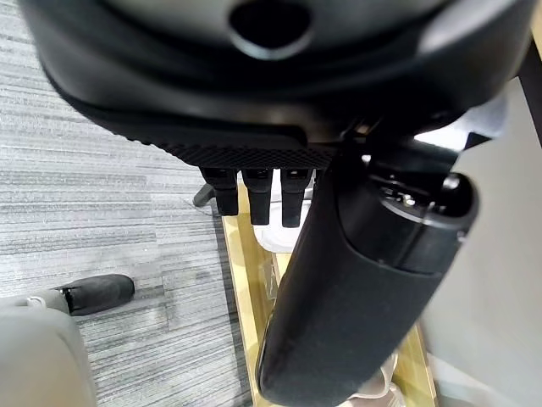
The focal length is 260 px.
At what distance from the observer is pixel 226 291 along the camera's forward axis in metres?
0.634

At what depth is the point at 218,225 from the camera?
0.647 m

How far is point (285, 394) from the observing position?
0.079 meters

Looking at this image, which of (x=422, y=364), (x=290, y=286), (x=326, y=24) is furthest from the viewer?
(x=422, y=364)

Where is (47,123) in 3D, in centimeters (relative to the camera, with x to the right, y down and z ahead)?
(-47.1, -18.1, 51.3)

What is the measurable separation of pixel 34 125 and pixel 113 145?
0.136 metres

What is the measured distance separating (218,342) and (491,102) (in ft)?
2.196

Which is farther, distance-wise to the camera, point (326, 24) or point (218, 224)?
point (218, 224)

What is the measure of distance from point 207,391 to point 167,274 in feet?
0.912

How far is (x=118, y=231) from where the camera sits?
538mm

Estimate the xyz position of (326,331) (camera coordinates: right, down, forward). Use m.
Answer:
(0.010, 0.028, 0.062)

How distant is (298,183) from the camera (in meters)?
0.142

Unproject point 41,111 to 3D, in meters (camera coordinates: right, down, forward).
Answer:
(-0.482, -0.205, 0.511)

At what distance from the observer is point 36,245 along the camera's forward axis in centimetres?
47.6

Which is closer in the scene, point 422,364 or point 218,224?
point 422,364

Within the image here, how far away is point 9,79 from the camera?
0.493 metres

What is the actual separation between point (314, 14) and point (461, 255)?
0.518 metres

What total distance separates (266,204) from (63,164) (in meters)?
0.554

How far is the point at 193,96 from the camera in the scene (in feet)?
0.155

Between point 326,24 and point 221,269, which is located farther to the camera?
point 221,269

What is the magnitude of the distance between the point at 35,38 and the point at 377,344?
91 mm

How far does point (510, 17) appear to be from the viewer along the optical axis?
0.114 ft

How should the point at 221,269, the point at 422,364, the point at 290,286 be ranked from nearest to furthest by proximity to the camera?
the point at 290,286 → the point at 422,364 → the point at 221,269
